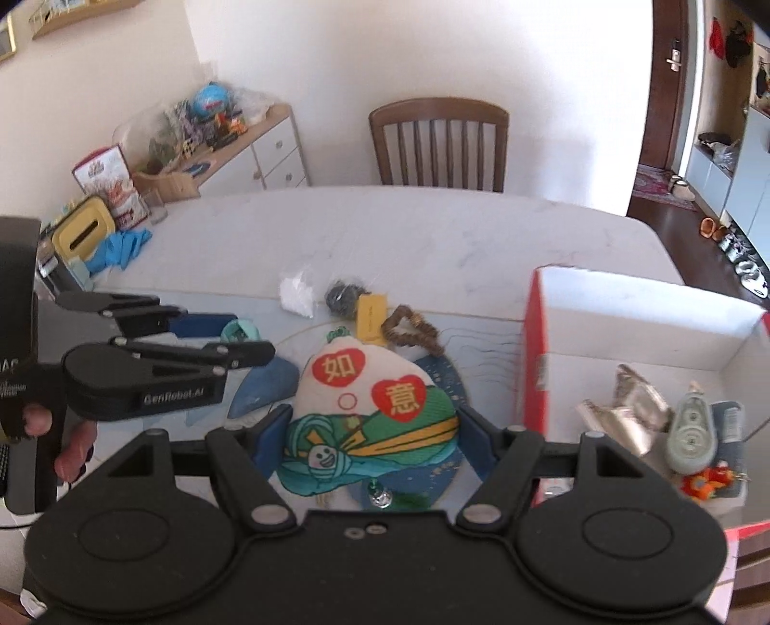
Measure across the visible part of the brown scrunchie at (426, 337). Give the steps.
Actual size ≈ 5.6 cm
Edge pixels: (387, 318), (438, 343)
Size in the image = √((438 - 387)² + (343 - 318)²) = 57 px
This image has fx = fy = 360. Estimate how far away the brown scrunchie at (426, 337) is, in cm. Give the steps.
Distance from the camera = focal length · actual size / size in the image = 360 · 5.6 / 57 = 35.4 cm
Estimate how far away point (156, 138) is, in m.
0.839
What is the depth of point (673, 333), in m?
0.270
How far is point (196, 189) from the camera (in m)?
0.768
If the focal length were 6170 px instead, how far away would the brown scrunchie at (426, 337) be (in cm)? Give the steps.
Distance from the camera = focal length · actual size / size in the image = 6170 · 5.6 / 57 = 606.2 cm
